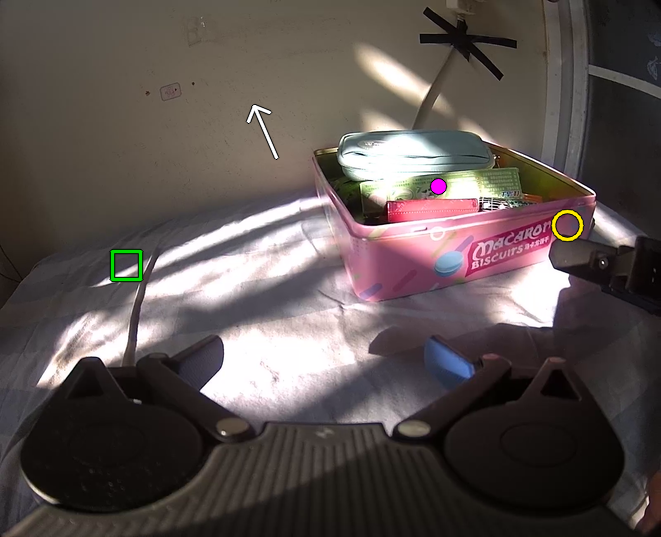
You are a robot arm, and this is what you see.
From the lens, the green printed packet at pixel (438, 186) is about thirty-three centimetres away.
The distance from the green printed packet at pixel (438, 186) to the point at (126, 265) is forty-two centimetres.
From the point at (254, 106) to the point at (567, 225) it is forty-six centimetres.
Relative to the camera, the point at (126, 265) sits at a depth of thirty-seven centimetres.
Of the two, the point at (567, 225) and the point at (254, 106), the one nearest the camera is the point at (567, 225).
